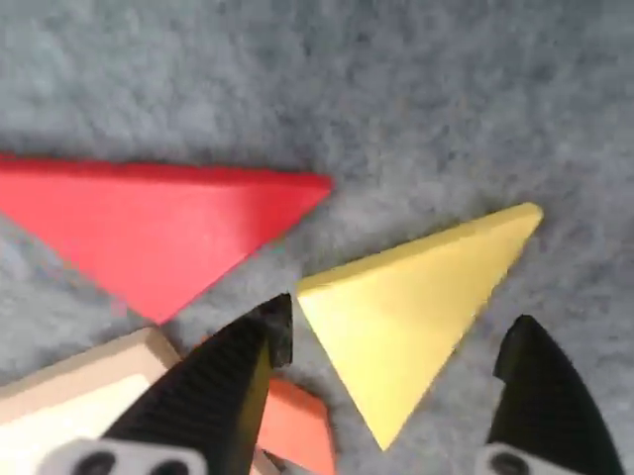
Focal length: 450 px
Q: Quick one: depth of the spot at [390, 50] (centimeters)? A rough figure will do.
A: 10 cm
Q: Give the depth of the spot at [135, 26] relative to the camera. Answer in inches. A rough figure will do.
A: 4 in
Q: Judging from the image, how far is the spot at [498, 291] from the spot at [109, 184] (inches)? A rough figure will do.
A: 4 in
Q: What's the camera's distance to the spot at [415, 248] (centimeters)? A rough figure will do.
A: 12 cm
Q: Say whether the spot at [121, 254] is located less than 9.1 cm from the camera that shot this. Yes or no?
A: No
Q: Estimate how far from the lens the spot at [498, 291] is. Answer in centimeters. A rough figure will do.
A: 14 cm
